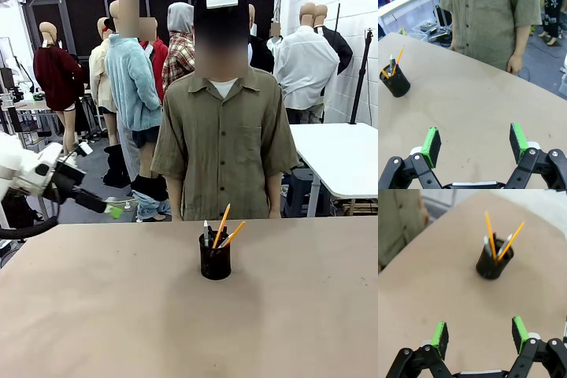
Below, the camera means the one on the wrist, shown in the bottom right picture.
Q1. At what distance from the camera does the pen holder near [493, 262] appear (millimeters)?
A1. 349 millimeters.

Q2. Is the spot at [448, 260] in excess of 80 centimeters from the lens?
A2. No.

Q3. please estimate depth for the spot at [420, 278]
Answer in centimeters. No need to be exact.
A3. 37 centimeters.

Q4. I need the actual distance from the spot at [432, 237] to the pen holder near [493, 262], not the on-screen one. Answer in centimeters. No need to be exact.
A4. 24 centimeters.

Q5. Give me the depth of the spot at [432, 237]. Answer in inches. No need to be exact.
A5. 18 inches.

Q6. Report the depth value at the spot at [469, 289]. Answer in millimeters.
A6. 390 millimeters.

